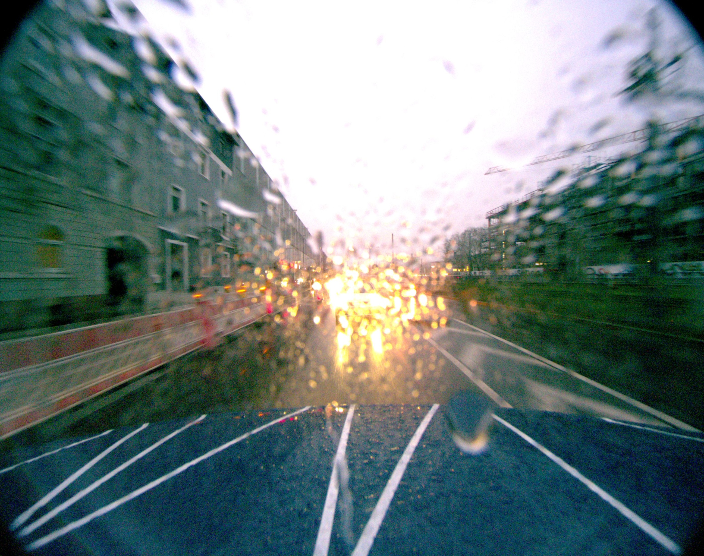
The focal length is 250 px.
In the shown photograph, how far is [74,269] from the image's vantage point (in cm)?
989

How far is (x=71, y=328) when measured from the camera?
6.51m

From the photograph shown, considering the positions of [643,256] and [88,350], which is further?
[643,256]

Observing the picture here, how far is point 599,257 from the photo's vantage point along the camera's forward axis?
41881 millimetres

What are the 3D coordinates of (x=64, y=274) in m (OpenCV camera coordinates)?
(-11.26, -0.25, 9.63)

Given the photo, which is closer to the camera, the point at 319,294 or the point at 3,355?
the point at 3,355

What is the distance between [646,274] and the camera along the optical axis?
7802mm

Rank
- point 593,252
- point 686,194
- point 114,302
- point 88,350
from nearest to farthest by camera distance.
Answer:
point 88,350, point 114,302, point 686,194, point 593,252

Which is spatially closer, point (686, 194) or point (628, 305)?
point (628, 305)

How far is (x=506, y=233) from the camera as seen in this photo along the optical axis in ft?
218

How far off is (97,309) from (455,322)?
583 inches

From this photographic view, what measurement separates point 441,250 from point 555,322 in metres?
15.9

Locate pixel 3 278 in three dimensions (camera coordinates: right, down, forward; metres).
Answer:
(-11.00, -0.07, 7.78)

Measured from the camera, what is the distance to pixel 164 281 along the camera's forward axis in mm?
14656

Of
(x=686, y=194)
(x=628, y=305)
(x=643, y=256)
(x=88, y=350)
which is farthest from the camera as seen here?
(x=686, y=194)

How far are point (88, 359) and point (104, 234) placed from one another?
1155cm

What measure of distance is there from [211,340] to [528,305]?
1292 centimetres

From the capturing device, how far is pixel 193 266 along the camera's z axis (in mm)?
17797

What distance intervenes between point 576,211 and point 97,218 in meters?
66.8

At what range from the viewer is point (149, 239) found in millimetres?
13709

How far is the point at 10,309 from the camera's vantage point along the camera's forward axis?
7910mm

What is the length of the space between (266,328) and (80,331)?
16.3 ft

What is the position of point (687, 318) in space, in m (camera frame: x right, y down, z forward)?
(11.27, 1.28, 8.35)
